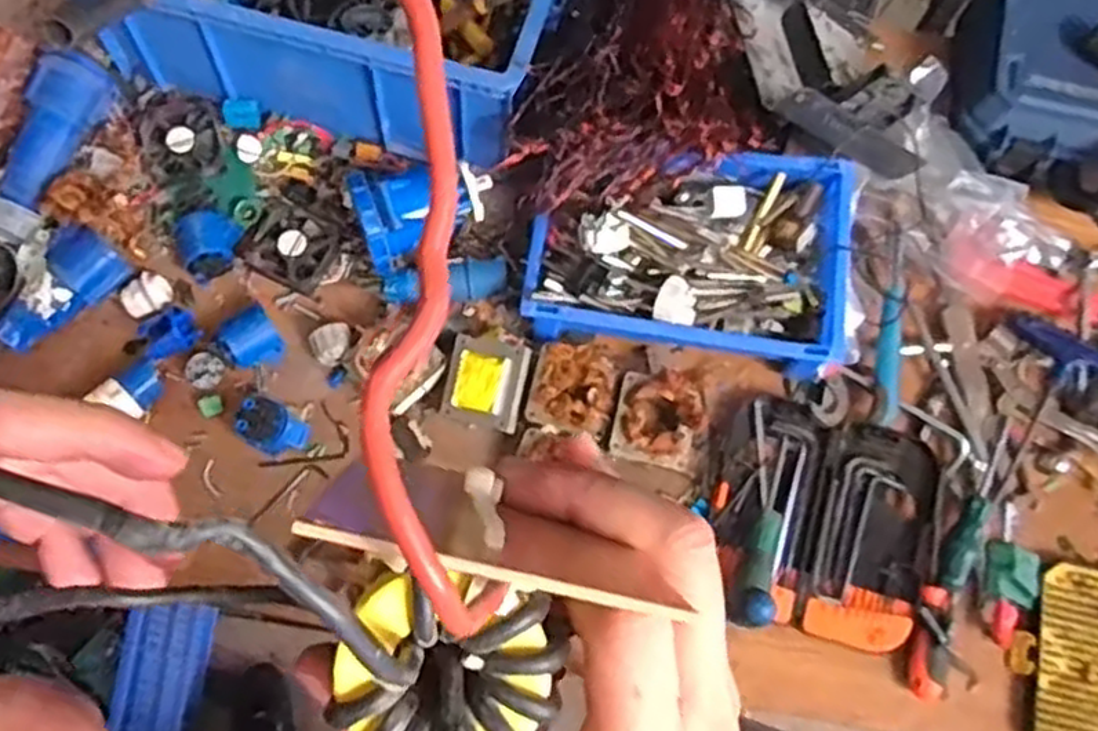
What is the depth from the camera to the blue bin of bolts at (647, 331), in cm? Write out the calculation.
Opposite edges: (525, 254), (850, 271)
Actual size across the line of sight ≈ 33.0 cm
Size in pixels = √((850 − 525)² + (271 − 254)²) = 325 px
Focal length ≈ 890 px
Depth = focal length × actual size ÷ size in pixels = 890 × 33.0 ÷ 325 = 90.4 cm
